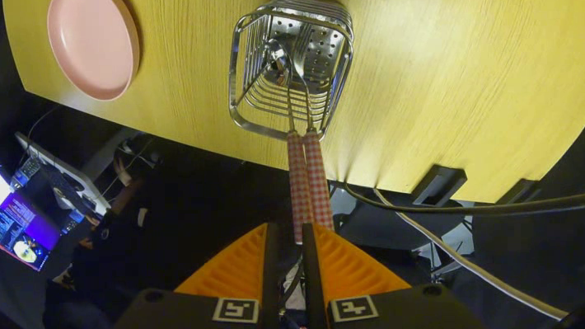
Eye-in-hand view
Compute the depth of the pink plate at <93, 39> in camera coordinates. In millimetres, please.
274
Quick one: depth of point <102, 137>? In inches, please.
41.8
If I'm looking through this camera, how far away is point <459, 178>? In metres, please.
0.334
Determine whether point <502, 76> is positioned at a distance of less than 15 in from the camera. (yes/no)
yes
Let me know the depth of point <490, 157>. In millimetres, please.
304
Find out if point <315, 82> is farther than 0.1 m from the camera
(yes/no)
yes
